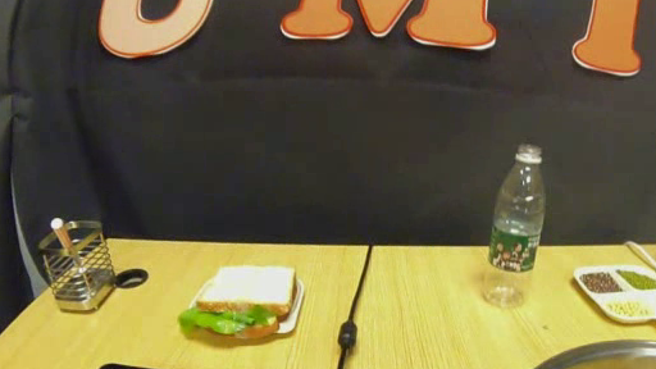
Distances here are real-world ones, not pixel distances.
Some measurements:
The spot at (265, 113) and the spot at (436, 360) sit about 546 millimetres from each other.
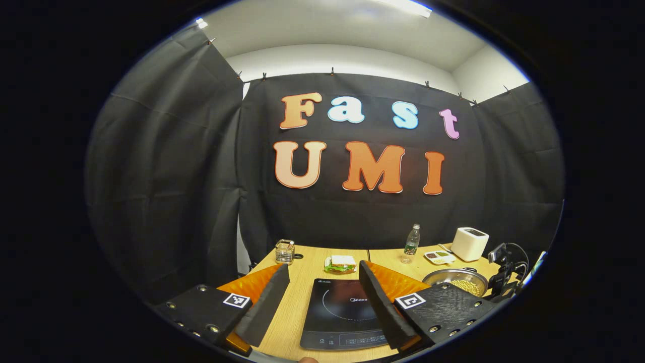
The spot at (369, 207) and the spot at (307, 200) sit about 376 millimetres from each other.
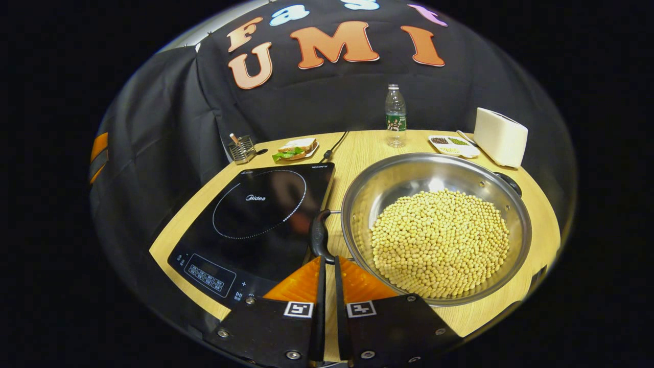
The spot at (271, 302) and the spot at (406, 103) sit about 782 millimetres from each other.
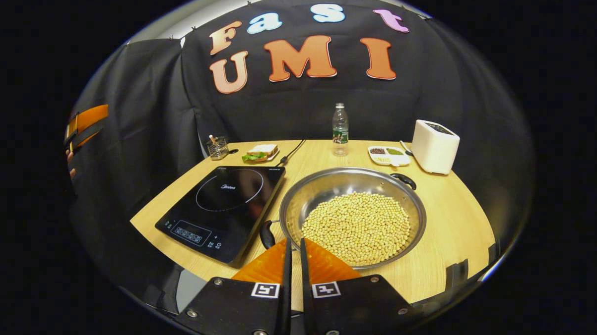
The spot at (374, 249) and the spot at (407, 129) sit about 776 millimetres from each other.
